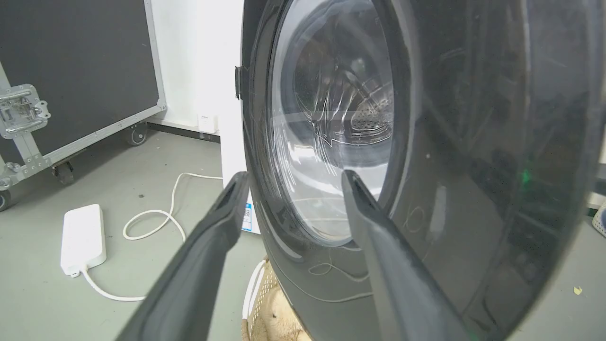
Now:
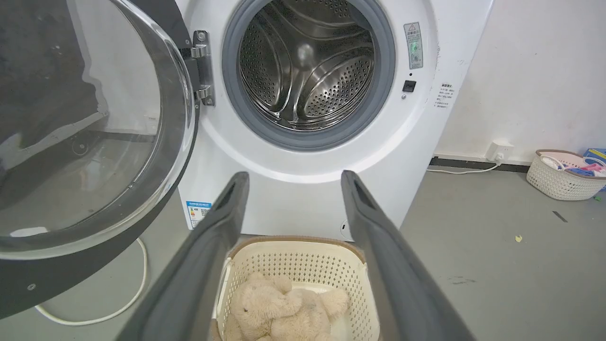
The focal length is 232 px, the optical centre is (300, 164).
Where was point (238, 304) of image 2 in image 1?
[268, 308]
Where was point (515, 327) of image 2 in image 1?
out of view
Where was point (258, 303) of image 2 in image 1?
[287, 312]
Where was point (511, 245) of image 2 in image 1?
[565, 294]
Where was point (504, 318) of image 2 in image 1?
out of view
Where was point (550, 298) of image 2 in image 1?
out of view
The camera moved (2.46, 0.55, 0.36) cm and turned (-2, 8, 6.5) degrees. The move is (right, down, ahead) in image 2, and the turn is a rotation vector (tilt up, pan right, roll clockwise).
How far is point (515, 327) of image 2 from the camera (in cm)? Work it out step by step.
Match in image 1: out of view, so can't triangulate
Depth ≈ 53.0 cm
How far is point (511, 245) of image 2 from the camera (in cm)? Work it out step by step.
Match in image 1: (565, 294)
Lens distortion: too large to triangulate
Depth ≈ 75.0 cm
